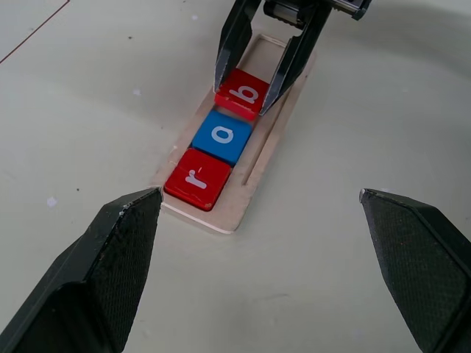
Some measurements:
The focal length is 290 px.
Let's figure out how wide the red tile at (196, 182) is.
The estimated width of the red tile at (196, 182) is 31 mm.
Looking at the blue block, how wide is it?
The breadth of the blue block is about 31 mm.
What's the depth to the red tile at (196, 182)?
The scene depth at the red tile at (196, 182) is 175 mm.
